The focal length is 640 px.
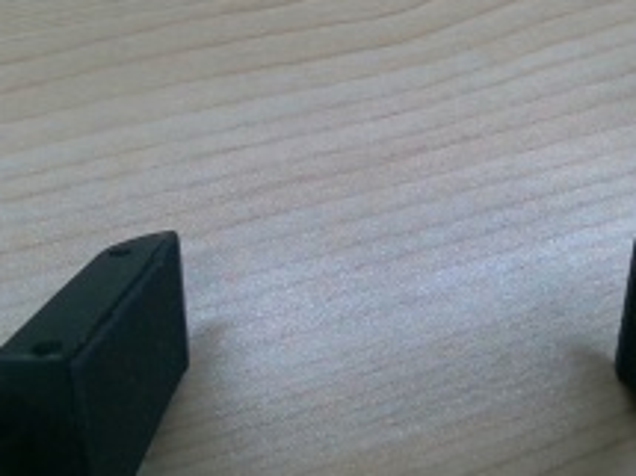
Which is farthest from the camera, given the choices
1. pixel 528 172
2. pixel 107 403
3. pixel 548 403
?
pixel 528 172

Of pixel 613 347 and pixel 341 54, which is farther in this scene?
pixel 341 54

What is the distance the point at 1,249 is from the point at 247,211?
0.148ft

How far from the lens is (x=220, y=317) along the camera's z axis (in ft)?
0.368

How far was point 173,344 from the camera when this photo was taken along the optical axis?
8.7 centimetres

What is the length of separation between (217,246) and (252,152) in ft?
0.071

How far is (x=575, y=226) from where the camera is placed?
118 mm

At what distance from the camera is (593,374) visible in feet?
0.345

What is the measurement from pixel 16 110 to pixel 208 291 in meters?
0.059

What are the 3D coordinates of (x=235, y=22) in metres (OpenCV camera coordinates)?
(-0.018, -0.048, 0.145)

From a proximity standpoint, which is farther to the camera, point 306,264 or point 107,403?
point 306,264

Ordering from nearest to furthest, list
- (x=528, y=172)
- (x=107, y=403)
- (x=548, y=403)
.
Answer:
(x=107, y=403) → (x=548, y=403) → (x=528, y=172)

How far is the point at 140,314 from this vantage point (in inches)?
3.01

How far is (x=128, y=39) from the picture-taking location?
0.468ft

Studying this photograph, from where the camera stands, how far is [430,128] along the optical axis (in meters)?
0.130

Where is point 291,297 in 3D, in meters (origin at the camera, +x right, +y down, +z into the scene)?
(-0.005, 0.010, 0.113)

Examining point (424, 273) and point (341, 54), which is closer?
point (424, 273)

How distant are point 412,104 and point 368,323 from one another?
0.049 meters

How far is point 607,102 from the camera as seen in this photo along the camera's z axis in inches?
5.20

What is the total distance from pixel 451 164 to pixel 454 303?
29 millimetres

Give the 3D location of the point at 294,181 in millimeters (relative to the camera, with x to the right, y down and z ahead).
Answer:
(-4, -11, 124)

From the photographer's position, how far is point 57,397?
0.063 metres

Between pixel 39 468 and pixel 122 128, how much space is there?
81 mm
